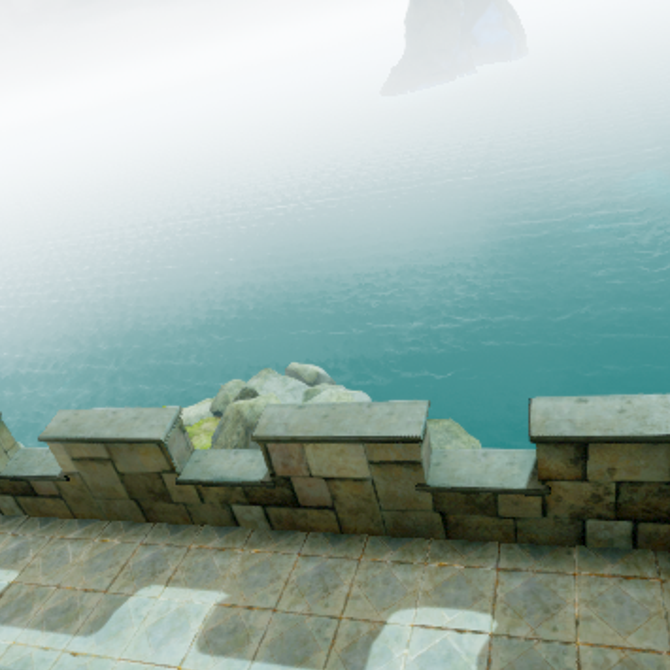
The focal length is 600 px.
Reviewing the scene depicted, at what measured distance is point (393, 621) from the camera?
6.97 metres

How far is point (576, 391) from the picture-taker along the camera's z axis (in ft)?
194

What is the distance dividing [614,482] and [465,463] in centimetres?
178

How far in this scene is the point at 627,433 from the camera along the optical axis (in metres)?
6.47

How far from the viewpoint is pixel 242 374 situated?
211ft

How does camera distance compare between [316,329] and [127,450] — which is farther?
[316,329]

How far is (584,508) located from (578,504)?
0.09 meters

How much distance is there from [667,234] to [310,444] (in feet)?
239

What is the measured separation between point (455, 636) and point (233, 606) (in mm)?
2990

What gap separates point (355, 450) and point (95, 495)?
4876 millimetres

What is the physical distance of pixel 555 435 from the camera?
6.70 m

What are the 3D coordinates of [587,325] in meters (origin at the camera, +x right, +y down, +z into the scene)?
(26.55, -0.60, 63.96)

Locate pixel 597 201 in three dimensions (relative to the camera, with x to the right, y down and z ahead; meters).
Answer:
(34.57, -17.02, 82.46)

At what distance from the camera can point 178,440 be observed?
29.6 feet

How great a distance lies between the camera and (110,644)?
7.57m

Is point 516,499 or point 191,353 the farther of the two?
point 191,353

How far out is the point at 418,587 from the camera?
735 centimetres

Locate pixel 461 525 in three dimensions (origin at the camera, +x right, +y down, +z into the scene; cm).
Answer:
(169, 257, 780)

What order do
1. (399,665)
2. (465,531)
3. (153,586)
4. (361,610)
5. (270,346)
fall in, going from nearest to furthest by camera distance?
(399,665) < (361,610) < (465,531) < (153,586) < (270,346)

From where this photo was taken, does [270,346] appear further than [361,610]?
Yes

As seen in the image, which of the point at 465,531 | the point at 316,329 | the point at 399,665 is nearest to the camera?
the point at 399,665

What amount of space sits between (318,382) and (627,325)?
40383 millimetres

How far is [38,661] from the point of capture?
757cm
